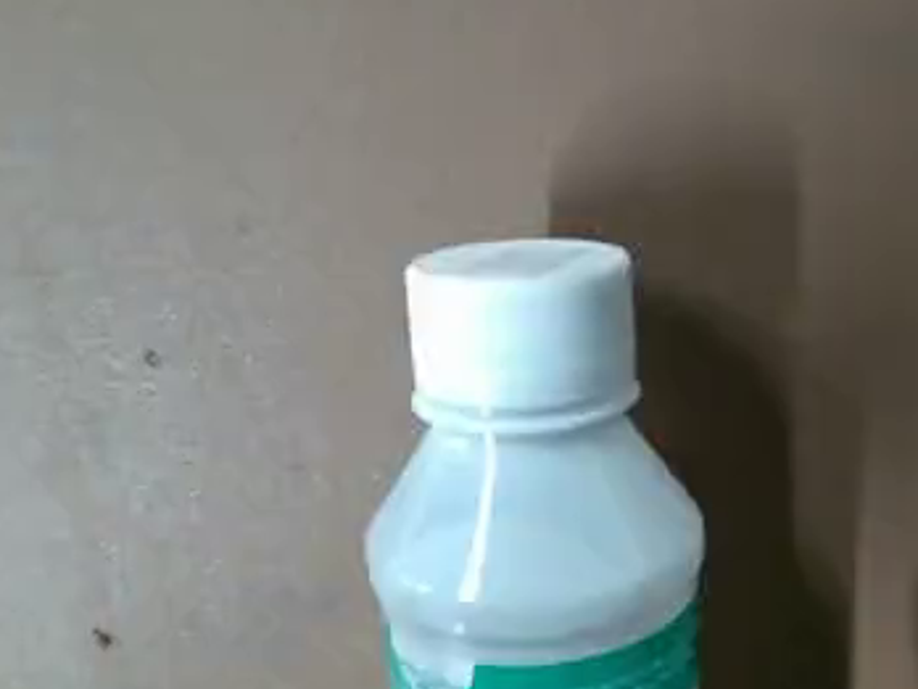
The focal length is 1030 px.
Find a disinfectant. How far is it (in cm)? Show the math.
Position in the image: (539, 634)
Edges: (384, 622), (698, 620)
Size in pixels = √((698 - 384)² + (622 - 620)²) = 314 px
Real size ≈ 4.1 cm
Depth = focal length × real size / size in pixels = 1030 × 4.1 / 314 = 13.4 cm
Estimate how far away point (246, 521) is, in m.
0.174
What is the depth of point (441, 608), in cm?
12.5
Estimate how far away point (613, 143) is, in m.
0.147
